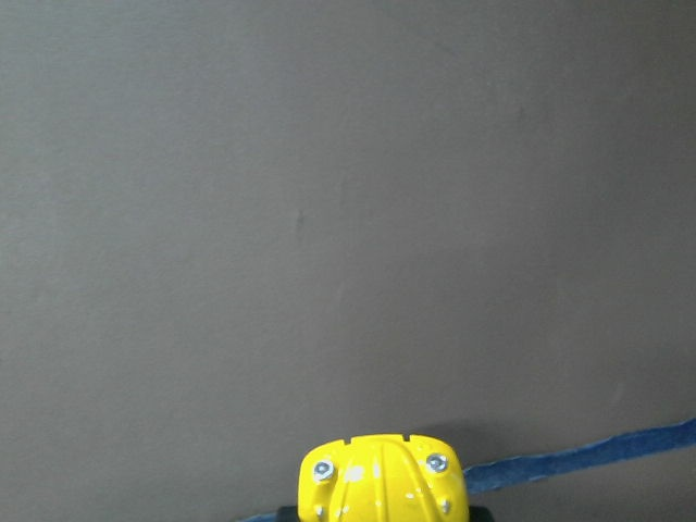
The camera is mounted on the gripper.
does the spot at (106, 451) exceed 25 centimeters in distance from the camera
no
Looking at this photo, what's the depth of the spot at (96, 209)? Measure in cm.
It's roughly 18.9 centimeters from the lens.
distance from camera to the spot at (94, 377)? Measure in cm.
The spot at (94, 377) sits about 18.8 centimeters away.
Not the pixel distance, the real one: how far is the spot at (157, 173) from the spot at (667, 101)? Measure in cm.
It's about 19.1 centimeters.
How far into the scene is the spot at (64, 392), counting from the camera? Measure in cm.
18.8 centimeters from the camera.
What's the z-distance of the spot at (157, 173) from the camera? Measure in cm.
Roughly 18.9 centimeters from the viewpoint.
Estimate the distance between the camera and the spot at (667, 101). Measure in cm.
Somewhere near 18.6 centimeters.
For this image, determine the depth of the spot at (567, 439). Measure in cm.
I'd estimate 18.4 centimeters.
